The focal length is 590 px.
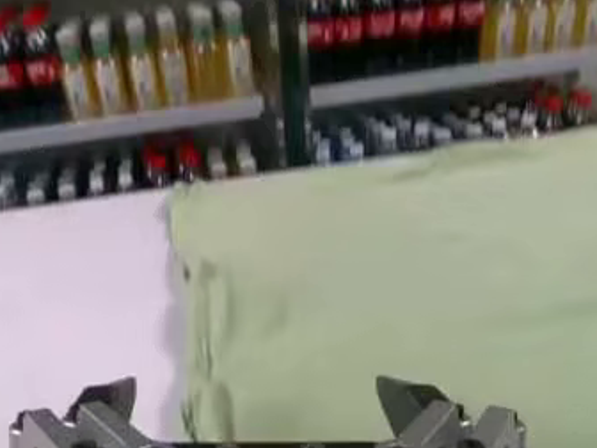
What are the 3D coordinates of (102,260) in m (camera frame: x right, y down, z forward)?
(-0.174, 0.032, 0.500)

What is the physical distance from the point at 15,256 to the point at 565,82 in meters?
1.71

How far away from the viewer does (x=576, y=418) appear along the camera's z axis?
31.6 cm

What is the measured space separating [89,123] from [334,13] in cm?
59.7

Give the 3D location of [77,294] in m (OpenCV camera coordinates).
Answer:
(-0.178, 0.056, 0.452)

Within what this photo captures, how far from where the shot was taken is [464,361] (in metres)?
0.36

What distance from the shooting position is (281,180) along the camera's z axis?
630 mm

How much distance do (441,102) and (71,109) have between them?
39.15 inches

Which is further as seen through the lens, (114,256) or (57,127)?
(57,127)

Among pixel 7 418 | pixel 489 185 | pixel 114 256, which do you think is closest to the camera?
pixel 7 418

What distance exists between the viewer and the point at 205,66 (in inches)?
51.82

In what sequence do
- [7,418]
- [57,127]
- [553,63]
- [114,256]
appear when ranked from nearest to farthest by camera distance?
1. [7,418]
2. [114,256]
3. [57,127]
4. [553,63]

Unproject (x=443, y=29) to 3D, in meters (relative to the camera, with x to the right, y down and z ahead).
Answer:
(0.326, -0.444, 1.414)

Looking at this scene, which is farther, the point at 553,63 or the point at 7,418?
the point at 553,63

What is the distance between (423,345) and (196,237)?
0.765 ft

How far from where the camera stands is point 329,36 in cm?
135.2

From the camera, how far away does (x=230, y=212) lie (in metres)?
0.57

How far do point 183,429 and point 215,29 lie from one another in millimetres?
1142

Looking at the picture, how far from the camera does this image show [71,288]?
0.46 m

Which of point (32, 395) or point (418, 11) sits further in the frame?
point (418, 11)

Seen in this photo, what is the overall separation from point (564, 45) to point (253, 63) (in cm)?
74.6

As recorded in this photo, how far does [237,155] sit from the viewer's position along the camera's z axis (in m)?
1.46

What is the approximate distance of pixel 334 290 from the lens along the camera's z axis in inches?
17.38
